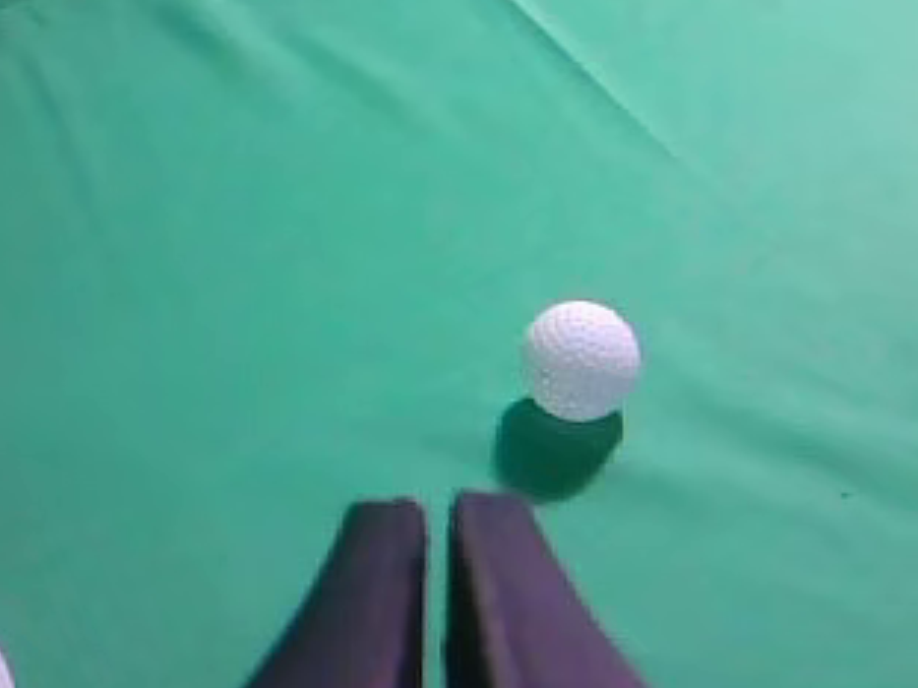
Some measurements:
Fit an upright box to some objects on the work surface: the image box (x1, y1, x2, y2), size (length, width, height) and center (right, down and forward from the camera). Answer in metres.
- white ball: [525, 301, 641, 422]; [0.034, 0.024, 0.041]; [0.041, 0.011, 0.480] m

